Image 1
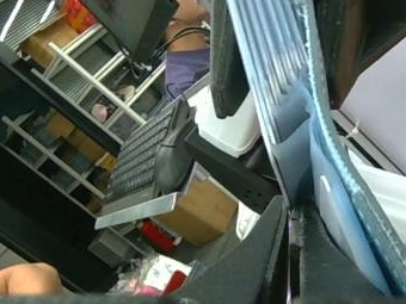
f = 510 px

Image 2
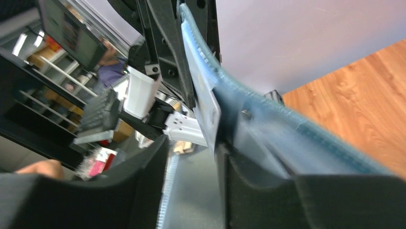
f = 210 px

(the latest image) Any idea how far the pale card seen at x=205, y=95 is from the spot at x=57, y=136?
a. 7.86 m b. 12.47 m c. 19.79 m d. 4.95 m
d. 4.95 m
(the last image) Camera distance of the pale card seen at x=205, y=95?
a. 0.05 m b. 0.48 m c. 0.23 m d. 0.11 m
d. 0.11 m
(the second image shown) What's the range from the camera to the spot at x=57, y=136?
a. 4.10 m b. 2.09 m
a. 4.10 m
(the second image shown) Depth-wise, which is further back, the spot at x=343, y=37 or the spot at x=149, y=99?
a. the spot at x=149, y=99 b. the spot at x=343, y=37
b. the spot at x=343, y=37
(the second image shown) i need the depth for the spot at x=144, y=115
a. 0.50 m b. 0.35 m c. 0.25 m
a. 0.50 m
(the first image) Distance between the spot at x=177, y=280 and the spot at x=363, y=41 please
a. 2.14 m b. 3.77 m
b. 3.77 m
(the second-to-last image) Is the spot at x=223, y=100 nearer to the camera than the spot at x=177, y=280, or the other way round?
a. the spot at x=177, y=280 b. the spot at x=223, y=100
b. the spot at x=223, y=100
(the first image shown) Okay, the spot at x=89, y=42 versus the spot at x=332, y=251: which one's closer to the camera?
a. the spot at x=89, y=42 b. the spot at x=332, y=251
b. the spot at x=332, y=251
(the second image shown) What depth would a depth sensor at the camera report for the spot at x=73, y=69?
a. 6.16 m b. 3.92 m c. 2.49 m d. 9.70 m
b. 3.92 m
